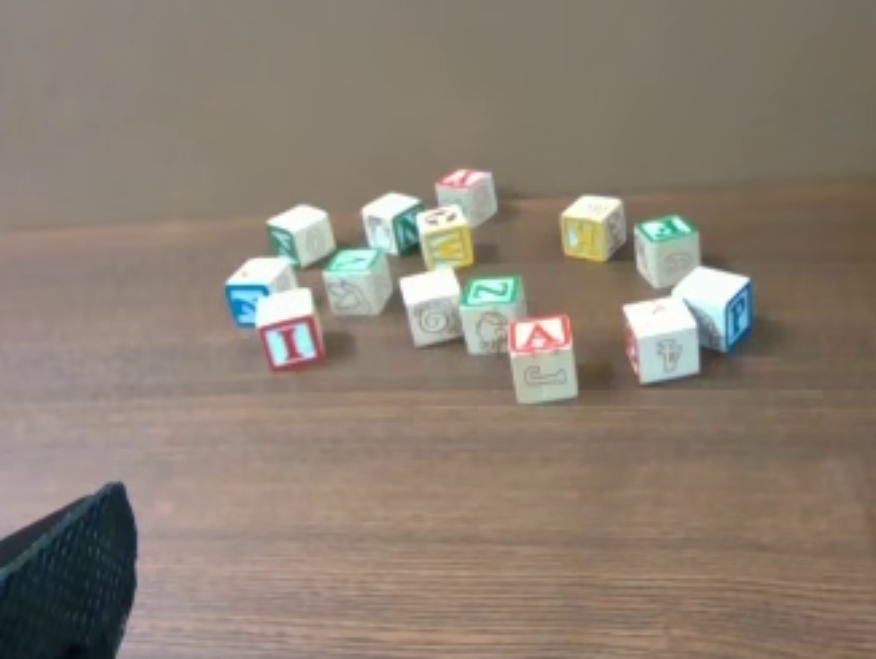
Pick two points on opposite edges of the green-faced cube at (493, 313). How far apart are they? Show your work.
Actual size ≈ 4.0 cm
Edges: (493, 278), (493, 353)
Apparent size = 353 − 278 = 75 px
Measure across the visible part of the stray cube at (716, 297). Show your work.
Actual size ≈ 4.3 cm
Edges: (699, 266), (740, 338)
Apparent size = √((740 − 699)² + (338 − 266)²) = 83 px
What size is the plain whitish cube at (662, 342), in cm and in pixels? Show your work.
Actual size ≈ 3.9 cm
Edges: (659, 299), (665, 380)
Apparent size = √((665 − 659)² + (380 − 299)²) = 81 px
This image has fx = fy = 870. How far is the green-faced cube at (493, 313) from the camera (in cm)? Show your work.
Depth = focal length × actual size ÷ apparent size = 870 × 4.0 ÷ 75 = 46.4 cm
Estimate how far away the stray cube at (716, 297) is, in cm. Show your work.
Depth = focal length × actual size ÷ apparent size = 870 × 4.3 ÷ 83 = 45.1 cm
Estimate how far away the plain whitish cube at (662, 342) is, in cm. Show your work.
Depth = focal length × actual size ÷ apparent size = 870 × 3.9 ÷ 81 = 41.9 cm
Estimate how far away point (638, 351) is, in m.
0.418
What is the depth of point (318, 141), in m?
0.646
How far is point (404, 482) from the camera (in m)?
0.383
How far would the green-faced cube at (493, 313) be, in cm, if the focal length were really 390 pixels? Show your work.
Depth = focal length × actual size ÷ apparent size = 390 × 4.0 ÷ 75 = 20.8 cm
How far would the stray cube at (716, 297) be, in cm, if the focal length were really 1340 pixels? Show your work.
Depth = focal length × actual size ÷ apparent size = 1340 × 4.3 ÷ 83 = 69.4 cm
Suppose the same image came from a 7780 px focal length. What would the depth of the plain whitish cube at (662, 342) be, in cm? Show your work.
Depth = focal length × actual size ÷ apparent size = 7780 × 3.9 ÷ 81 = 374.6 cm
